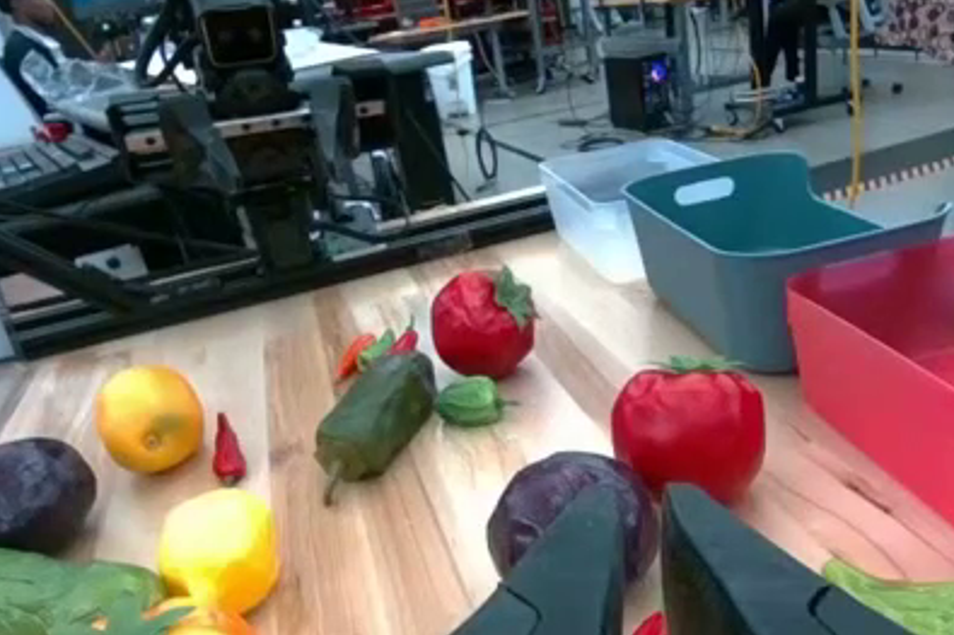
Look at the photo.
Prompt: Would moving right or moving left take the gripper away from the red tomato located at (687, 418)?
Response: Left.

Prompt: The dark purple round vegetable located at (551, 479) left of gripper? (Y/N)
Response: Y.

